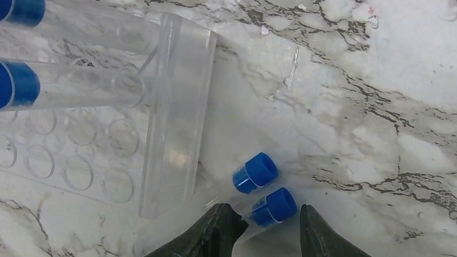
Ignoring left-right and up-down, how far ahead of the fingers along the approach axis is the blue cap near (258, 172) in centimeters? 1.1 centimetres
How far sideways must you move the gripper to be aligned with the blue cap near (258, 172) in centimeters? 0.3 centimetres to the left
